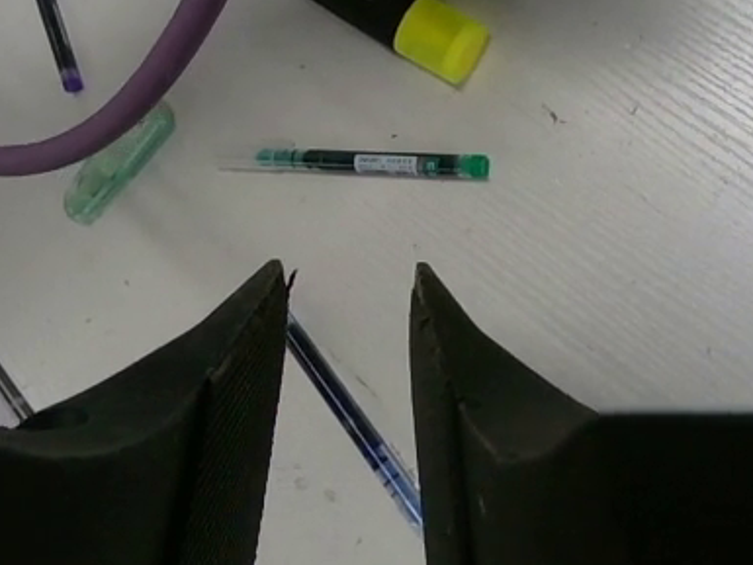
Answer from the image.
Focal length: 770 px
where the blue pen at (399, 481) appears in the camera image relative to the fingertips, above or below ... below
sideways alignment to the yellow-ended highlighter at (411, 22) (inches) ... 0.7 to the right
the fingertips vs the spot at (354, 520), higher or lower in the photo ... higher
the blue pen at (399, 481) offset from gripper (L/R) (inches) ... 0.6 to the right
